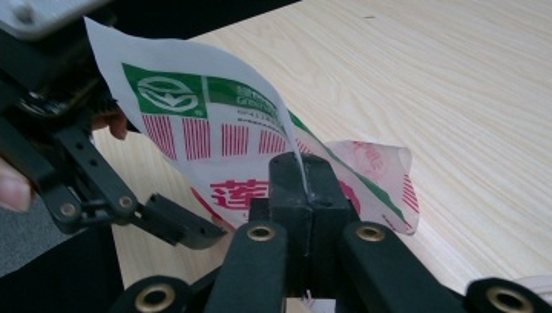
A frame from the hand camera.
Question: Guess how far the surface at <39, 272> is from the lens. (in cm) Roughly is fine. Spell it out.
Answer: Thirty-three centimetres.

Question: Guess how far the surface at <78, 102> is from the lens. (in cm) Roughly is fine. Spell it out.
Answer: Fifteen centimetres.

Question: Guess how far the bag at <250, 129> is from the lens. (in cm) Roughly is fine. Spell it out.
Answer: Eleven centimetres.

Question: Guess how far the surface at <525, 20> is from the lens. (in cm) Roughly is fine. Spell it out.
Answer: Forty-one centimetres.

